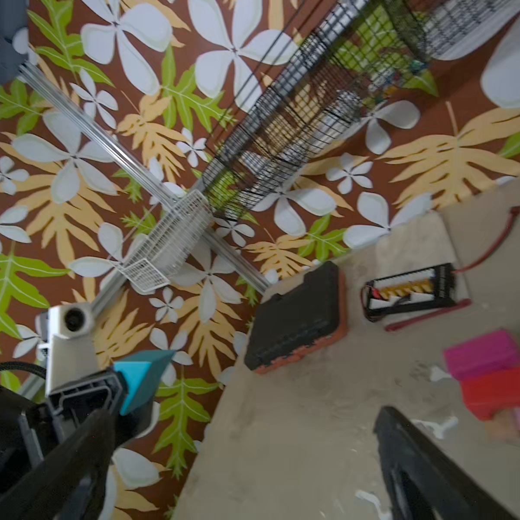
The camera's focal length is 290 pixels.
end effector to the tower at x=501, y=386 axial (centimetres): 12.8
lateral correction for the tower at x=501, y=386: right
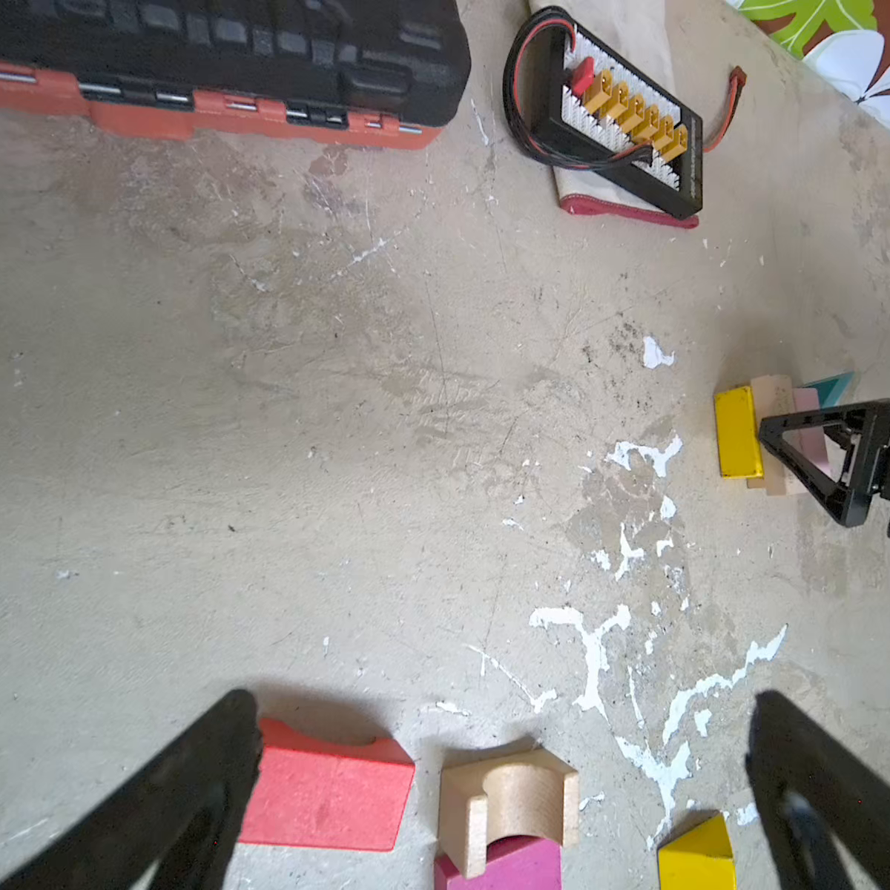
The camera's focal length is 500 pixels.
end effector to the red painted block axial (centimetres): 5.0
lateral correction for the red painted block: left
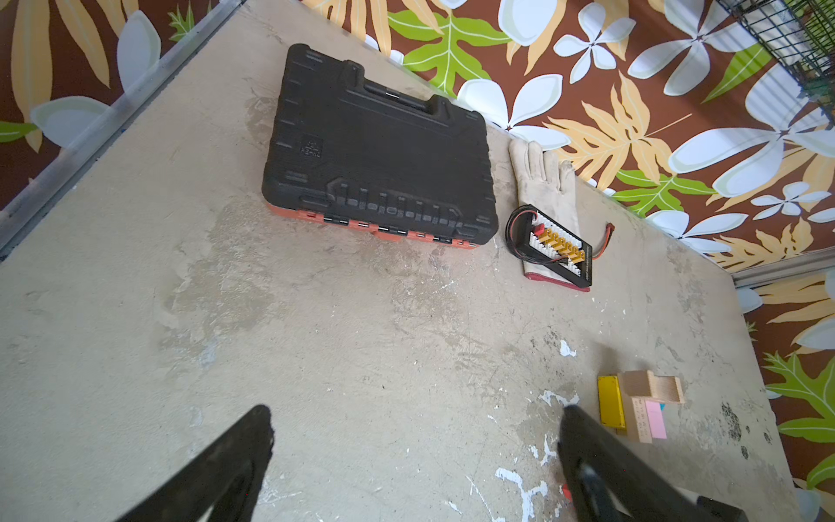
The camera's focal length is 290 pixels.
end effector to the flat yellow block axial (centimetres): 20.4
lateral correction for the flat yellow block: right
